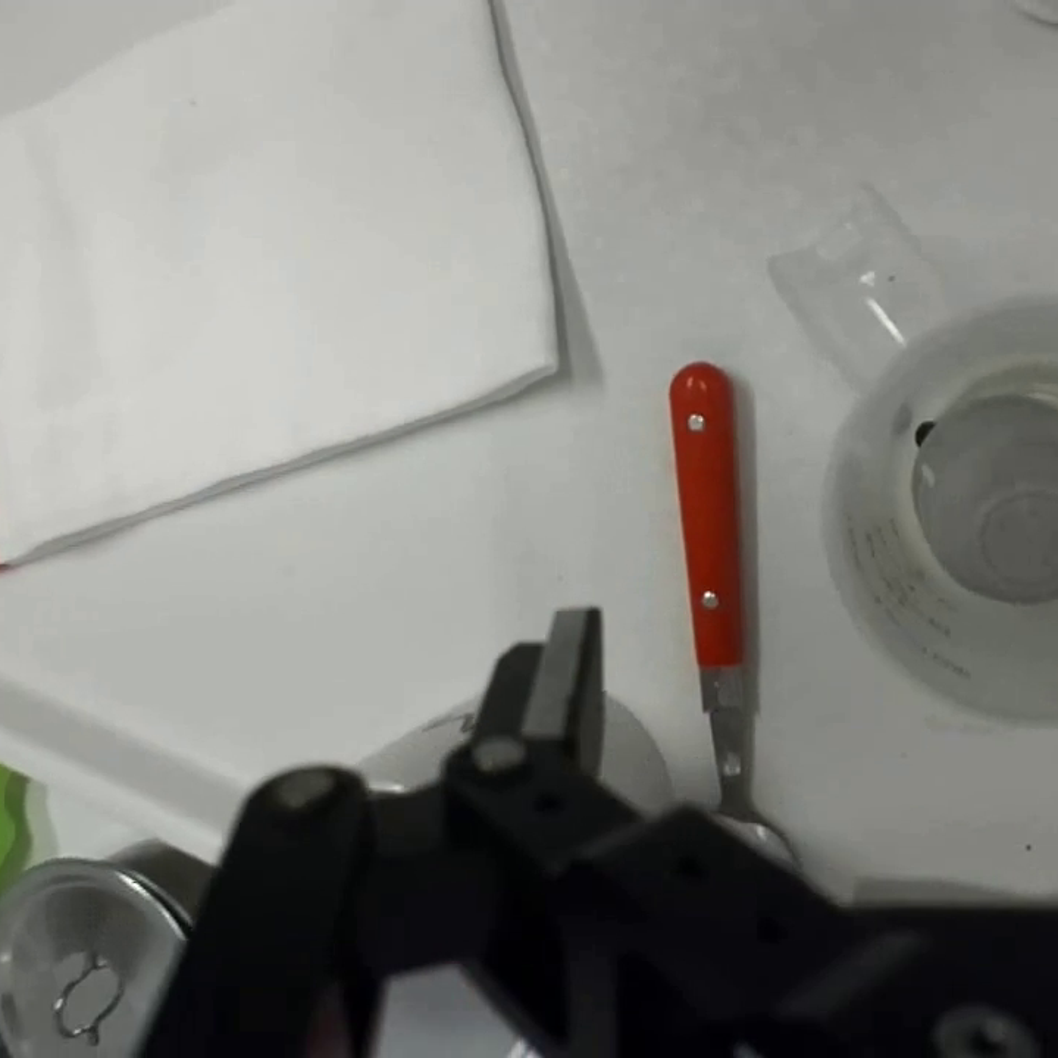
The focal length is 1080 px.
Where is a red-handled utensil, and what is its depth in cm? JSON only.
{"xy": [709, 516], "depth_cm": 30.6}
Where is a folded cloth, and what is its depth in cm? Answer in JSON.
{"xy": [231, 279], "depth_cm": 35.2}
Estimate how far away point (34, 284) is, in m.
0.376
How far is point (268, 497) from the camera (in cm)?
36.4
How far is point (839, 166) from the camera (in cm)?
29.5
